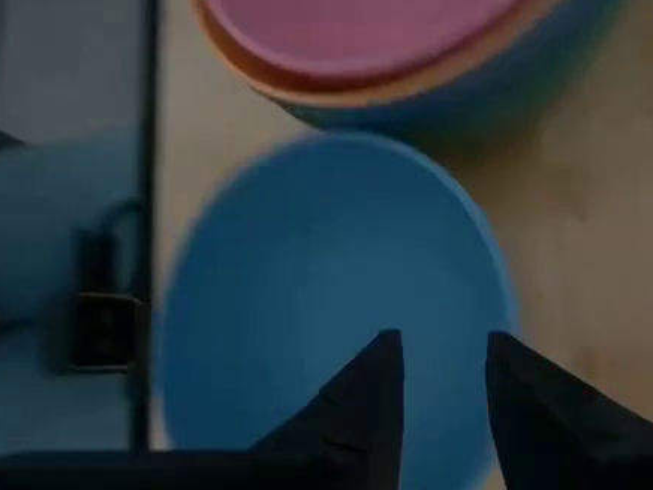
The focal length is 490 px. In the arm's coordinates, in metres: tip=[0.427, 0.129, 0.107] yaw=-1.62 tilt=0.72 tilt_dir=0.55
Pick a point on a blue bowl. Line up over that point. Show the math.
Blue bowl: at (318, 283)
Going straight down, the gripper lands at: (534, 365)
Error right in the image: about -0.093 m
Error up in the image: about 0.038 m
Image right, in the arm's axes = (cos(yaw), sin(yaw)) = (cos(-1.62), sin(-1.62)) = (-0.049, -0.999)
Image up, in the arm's axes = (-sin(yaw), cos(yaw)) = (0.999, -0.049)
Move = error right * image right + error up * image up = -0.093 * (-0.049, -0.999) + 0.038 * (0.999, -0.049) = (0.043, 0.091) m
New position = tip + move = (0.427, 0.129) + (0.043, 0.091) = (0.470, 0.220) m
Distance to move = sqrt(0.043^2 + 0.091^2) = 0.101 m
Already lined up (within 0.02 m)? 0.101 >= 0.02, so no
